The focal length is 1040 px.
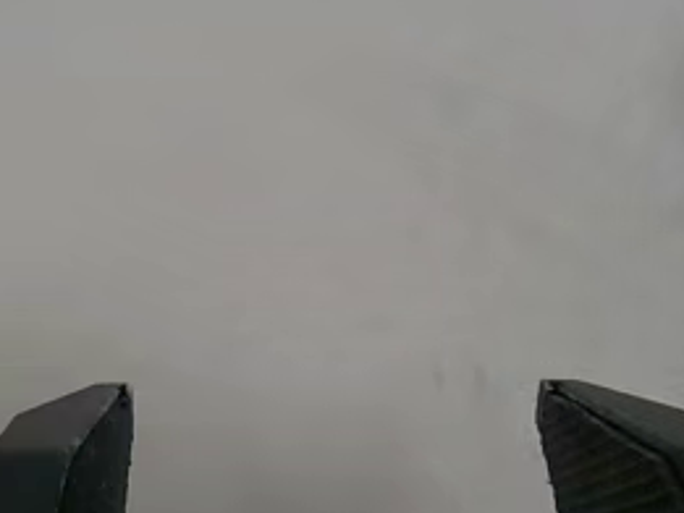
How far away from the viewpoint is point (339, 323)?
166mm

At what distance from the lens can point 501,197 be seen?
0.645 ft

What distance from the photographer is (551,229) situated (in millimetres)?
194

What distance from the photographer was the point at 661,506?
0.076m

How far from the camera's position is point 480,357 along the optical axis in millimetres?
169

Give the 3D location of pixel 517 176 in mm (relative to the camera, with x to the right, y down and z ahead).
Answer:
(32, -15, 201)

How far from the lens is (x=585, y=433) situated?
0.300ft

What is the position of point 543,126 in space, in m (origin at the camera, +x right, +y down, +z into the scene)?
(0.039, -0.025, 0.212)

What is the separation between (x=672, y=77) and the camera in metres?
0.231

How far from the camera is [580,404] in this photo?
0.311ft

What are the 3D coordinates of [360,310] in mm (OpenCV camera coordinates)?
(3, 9, 169)

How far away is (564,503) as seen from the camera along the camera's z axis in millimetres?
99
